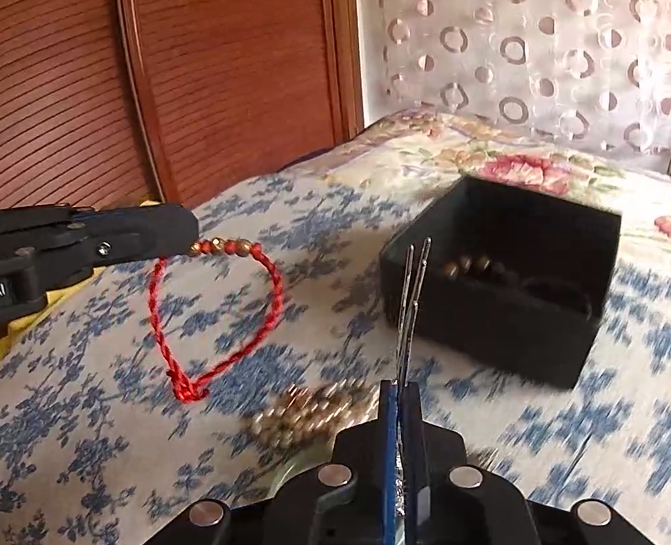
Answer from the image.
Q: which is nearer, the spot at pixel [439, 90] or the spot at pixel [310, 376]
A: The spot at pixel [310, 376].
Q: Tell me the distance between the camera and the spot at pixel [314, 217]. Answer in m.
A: Approx. 0.395 m.
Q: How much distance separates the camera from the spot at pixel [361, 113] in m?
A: Approx. 2.353 m.
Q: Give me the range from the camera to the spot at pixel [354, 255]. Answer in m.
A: Approx. 0.335 m.
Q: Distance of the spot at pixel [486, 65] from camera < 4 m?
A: Yes.
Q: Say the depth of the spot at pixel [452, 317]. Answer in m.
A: Approx. 0.220 m.
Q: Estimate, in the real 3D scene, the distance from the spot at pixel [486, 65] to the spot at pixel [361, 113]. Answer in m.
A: Approx. 0.825 m.
